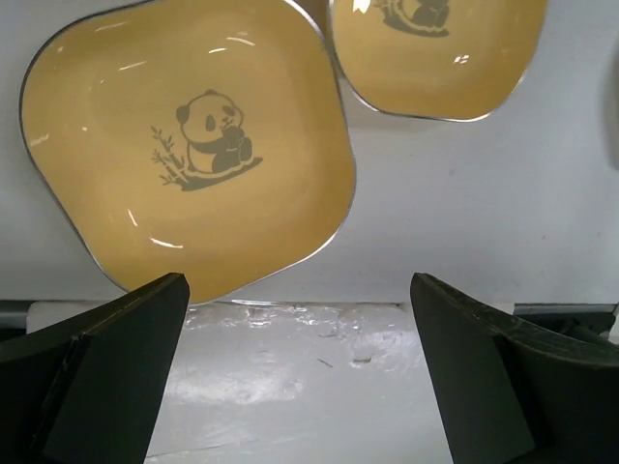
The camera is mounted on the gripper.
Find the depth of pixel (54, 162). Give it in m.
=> 0.183m
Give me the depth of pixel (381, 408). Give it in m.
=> 0.358m
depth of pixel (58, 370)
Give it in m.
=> 0.073m
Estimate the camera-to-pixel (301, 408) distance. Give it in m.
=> 0.316m
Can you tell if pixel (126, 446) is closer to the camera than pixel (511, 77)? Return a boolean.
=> true
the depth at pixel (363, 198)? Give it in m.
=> 0.266m
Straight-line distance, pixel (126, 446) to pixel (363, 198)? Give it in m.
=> 0.205m
